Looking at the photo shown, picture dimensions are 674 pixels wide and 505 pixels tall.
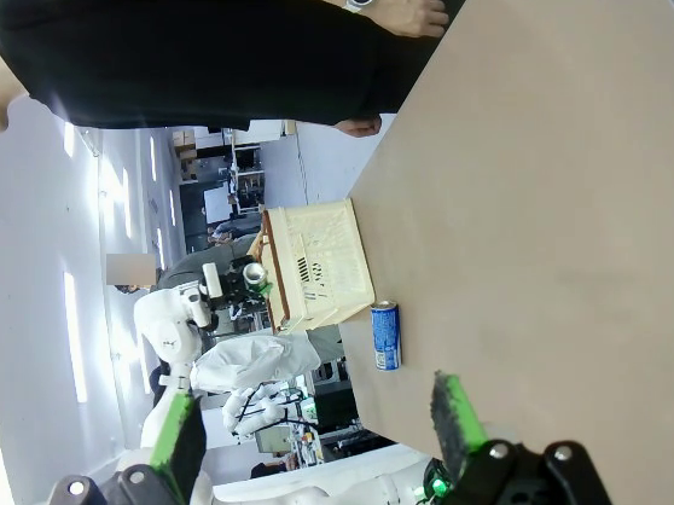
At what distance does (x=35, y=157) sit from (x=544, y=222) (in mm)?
3540

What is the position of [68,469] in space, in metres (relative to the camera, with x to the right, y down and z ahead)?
(-1.861, 1.486, 2.324)

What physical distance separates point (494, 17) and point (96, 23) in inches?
20.20

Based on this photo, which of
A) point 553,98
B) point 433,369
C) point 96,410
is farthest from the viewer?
point 96,410

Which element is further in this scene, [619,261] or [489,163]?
[489,163]

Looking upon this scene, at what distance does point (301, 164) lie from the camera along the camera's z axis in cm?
419.0

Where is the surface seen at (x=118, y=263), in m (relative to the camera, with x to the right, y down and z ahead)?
(-1.079, 0.048, 1.962)

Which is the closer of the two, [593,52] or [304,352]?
[593,52]

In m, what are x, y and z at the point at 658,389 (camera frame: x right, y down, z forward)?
(0.267, 0.109, 0.275)

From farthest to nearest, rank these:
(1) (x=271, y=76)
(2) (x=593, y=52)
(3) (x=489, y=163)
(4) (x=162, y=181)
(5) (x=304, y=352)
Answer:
1. (4) (x=162, y=181)
2. (5) (x=304, y=352)
3. (1) (x=271, y=76)
4. (3) (x=489, y=163)
5. (2) (x=593, y=52)

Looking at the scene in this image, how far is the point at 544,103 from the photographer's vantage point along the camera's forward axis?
372 mm

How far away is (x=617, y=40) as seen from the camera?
0.265m

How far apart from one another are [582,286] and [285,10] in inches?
21.05

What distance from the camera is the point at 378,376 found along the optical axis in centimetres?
101.7

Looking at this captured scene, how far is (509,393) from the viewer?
0.500 m

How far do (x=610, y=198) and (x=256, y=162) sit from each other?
508.4 centimetres

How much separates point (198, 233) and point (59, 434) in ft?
9.655

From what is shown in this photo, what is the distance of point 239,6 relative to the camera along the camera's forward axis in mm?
541

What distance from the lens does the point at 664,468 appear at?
0.850ft

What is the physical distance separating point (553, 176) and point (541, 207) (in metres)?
0.038

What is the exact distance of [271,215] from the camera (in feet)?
3.002

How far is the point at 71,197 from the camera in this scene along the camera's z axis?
3510mm

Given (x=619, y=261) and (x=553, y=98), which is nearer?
(x=619, y=261)
